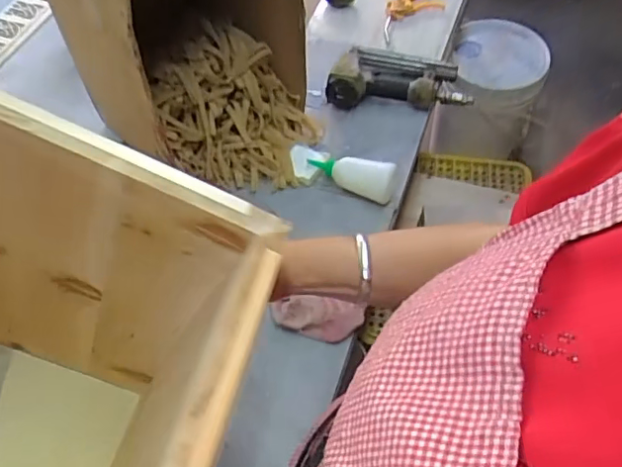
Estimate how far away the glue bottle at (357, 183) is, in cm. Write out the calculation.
Opposite edges: (306, 162), (396, 175)
Actual size ≈ 14.9 cm
Size in the image = √((396 - 306)² + (175 - 162)²) = 91 px
Focal length ≈ 570 px
Distance from the camera = focal length × actual size / size in the image = 570 × 14.9 / 91 = 93.3 cm
